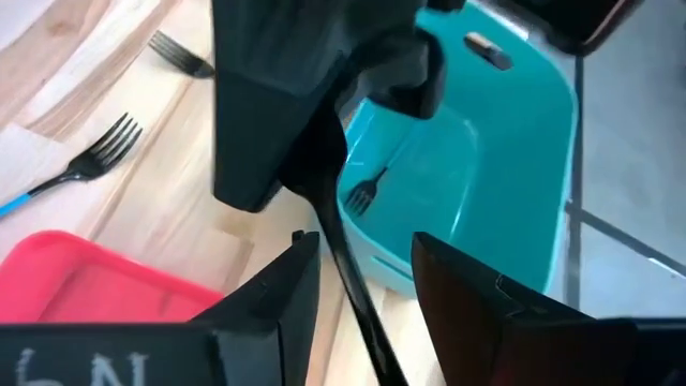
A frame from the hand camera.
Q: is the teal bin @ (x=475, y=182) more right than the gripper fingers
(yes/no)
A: yes
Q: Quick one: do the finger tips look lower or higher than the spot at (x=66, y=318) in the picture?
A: higher
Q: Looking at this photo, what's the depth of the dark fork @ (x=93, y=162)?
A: about 28.9 cm
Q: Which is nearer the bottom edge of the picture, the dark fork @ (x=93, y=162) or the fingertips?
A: the fingertips
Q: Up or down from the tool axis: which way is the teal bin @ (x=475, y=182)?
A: down
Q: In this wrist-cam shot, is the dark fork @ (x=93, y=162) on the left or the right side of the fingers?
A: left
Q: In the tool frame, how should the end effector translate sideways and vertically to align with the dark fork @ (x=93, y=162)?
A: left by 21.8 cm, down by 2.3 cm
